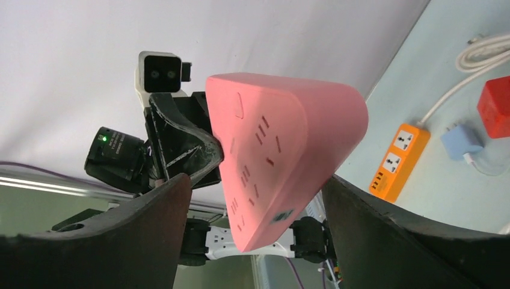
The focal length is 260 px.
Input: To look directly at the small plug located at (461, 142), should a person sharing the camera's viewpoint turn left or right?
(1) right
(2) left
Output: 1
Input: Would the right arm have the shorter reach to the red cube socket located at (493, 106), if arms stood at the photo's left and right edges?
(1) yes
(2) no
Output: 1
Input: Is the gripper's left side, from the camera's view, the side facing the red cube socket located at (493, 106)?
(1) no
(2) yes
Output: 1
